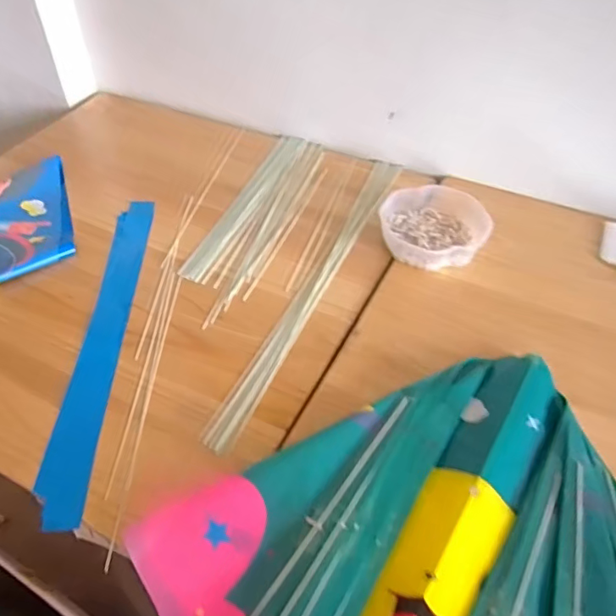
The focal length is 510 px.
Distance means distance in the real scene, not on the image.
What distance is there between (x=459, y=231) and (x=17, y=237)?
2.292 feet

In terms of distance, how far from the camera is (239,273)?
756 millimetres

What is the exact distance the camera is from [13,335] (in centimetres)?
64.7

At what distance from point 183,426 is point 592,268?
25.05 inches

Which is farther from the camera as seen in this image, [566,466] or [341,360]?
[341,360]

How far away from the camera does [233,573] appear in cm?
45.1

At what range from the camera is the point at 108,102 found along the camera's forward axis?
1100 mm

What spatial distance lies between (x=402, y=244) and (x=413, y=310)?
111 millimetres

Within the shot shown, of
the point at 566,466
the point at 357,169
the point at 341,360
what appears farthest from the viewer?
the point at 357,169

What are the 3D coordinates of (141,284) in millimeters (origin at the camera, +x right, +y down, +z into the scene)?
(-246, -34, 737)

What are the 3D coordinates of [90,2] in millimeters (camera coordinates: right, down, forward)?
(-453, -627, 1072)

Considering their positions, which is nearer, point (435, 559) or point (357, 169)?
point (435, 559)

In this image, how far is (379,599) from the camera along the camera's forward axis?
0.439 meters

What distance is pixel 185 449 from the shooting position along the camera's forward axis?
550mm

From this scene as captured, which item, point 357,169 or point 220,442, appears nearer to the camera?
point 220,442

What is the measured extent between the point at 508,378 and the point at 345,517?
0.261m

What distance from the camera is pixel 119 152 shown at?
1109mm

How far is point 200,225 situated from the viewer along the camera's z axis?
32.81 inches

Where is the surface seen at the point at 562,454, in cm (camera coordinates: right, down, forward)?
(26.5, 15.5, 54.0)

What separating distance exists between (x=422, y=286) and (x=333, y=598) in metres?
0.453

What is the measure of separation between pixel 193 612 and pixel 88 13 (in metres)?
1.157

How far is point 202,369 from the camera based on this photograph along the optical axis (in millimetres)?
628

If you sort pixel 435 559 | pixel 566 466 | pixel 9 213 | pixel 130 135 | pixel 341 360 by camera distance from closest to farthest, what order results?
pixel 435 559
pixel 566 466
pixel 341 360
pixel 9 213
pixel 130 135
